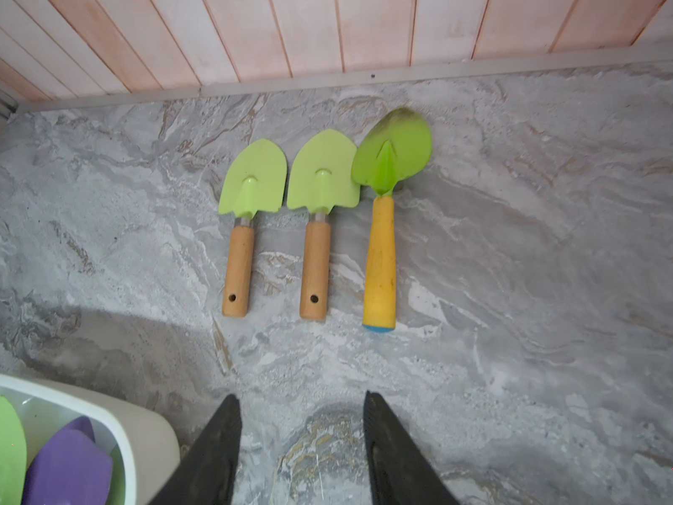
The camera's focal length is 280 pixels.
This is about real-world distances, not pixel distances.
Distance (point [388, 34], point [183, 322]) - 14.0 inches.
point [424, 203] depth value - 10.4 inches.
depth to point [168, 303] - 10.8 inches.
measured depth of point [276, 136] - 12.3 inches.
point [183, 322] depth (from camera) - 10.5 inches.
est. distance point [150, 300] to point [168, 303] - 0.9 inches.
